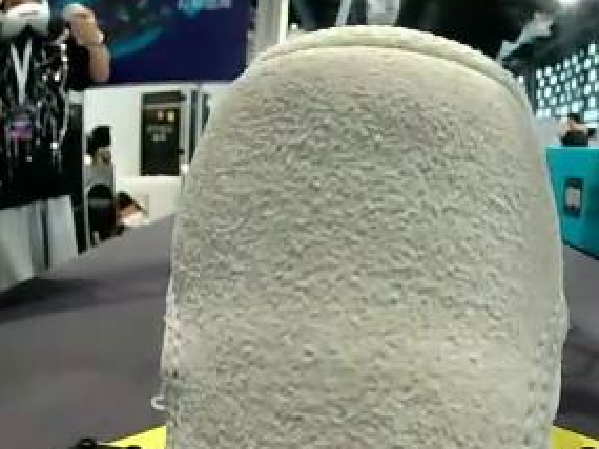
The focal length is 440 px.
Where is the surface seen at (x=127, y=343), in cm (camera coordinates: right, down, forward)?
(-11.0, 7.2, 25.6)

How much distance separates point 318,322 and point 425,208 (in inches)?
0.89

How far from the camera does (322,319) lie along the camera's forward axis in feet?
0.196

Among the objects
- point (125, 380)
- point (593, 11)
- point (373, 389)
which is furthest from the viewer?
point (593, 11)

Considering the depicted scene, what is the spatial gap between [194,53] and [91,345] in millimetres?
1712

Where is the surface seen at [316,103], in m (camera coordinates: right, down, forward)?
(0.002, -0.020, 0.070)

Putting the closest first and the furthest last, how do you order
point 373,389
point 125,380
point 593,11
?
point 373,389
point 125,380
point 593,11

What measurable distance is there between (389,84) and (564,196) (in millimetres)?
599

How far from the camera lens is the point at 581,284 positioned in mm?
360

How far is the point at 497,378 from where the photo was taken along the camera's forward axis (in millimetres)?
56

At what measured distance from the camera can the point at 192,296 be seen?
7.0 cm

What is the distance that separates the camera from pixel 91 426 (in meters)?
0.167

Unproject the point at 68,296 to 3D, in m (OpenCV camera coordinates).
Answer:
(-0.202, 0.058, 0.343)

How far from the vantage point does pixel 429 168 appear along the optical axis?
0.212 feet

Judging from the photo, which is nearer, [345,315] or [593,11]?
[345,315]

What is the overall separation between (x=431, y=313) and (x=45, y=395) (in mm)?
212

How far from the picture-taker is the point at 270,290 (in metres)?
0.064

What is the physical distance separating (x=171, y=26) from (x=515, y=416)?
1.949m

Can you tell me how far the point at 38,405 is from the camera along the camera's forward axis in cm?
17.8

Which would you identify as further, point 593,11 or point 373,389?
point 593,11

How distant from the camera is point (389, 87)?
0.069 m

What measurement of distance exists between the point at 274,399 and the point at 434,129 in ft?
0.155
